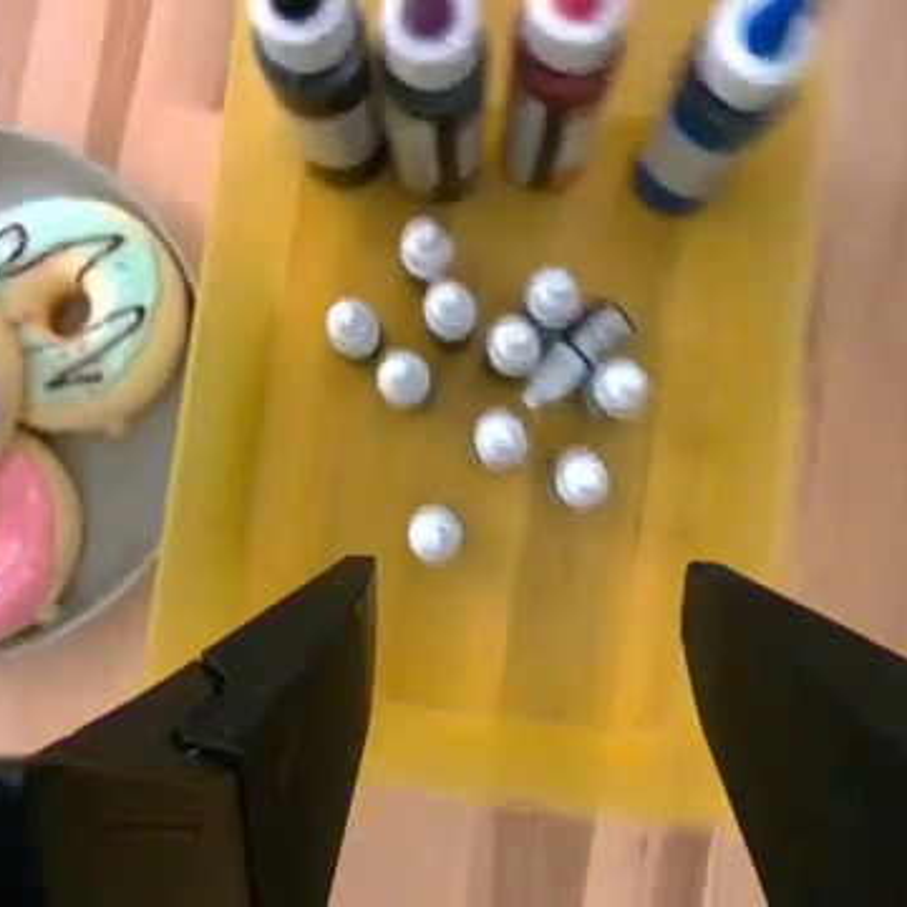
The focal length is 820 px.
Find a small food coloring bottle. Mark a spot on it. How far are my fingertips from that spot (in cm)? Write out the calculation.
Where the fingertips would meet: pixel (548, 603), depth ≈ 11.0 cm
Small food coloring bottle: pixel (749, 61), depth ≈ 21.9 cm
Ahead = object depth − fingertip depth = 21.9 − 11.0 = 10.9 cm
Right of the fingertips ≈ 6.5 cm
Down from the fingertips ≈ -12.7 cm
Total distance = √(ahead² + right² + down²) = √(10.9² + 6.5² + (-12.7)²) = 18.0 cm
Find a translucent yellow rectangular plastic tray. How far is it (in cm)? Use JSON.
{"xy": [535, 709], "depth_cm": 30.3}
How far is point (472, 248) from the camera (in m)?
0.314
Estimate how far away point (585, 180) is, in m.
0.316
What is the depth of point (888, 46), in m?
0.321
